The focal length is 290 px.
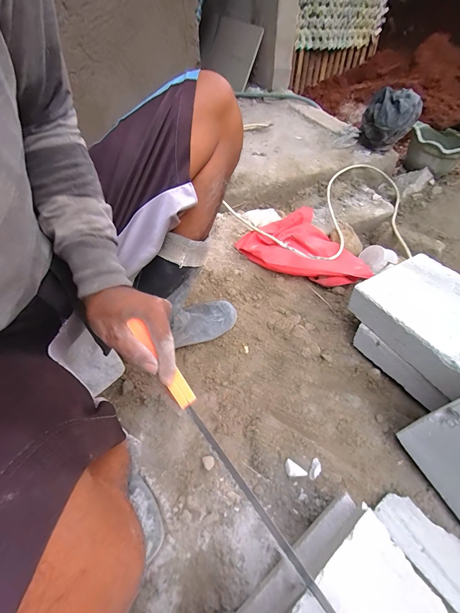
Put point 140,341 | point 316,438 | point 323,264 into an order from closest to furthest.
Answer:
point 140,341 < point 316,438 < point 323,264

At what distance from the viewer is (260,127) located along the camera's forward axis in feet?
4.398

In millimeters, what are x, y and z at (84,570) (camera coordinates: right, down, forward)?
(-48, 87, 96)

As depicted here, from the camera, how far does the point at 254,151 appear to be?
121.8cm

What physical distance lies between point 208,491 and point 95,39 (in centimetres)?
85.2

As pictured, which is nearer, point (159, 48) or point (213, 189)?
point (213, 189)

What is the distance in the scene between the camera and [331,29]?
1.695 meters

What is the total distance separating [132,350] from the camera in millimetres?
320

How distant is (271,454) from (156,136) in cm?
53.3

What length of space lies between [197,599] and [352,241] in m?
0.928

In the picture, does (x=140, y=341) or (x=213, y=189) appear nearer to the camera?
(x=140, y=341)

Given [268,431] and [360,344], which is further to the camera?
[360,344]

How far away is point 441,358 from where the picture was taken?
486 mm

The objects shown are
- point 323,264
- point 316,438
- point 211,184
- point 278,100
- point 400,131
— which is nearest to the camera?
point 211,184

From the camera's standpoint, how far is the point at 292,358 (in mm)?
656

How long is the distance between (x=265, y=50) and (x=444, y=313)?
65.04 inches

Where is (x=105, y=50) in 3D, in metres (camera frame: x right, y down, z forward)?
(-0.247, -0.505, 0.580)

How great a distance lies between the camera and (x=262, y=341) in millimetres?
683

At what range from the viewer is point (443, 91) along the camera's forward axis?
1481 millimetres

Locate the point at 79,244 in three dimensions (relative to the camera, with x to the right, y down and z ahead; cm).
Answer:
(-17.2, -7.1, 33.6)

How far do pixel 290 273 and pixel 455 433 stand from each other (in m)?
0.480

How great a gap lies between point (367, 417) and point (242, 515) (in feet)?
0.947

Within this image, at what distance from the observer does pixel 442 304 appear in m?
0.547
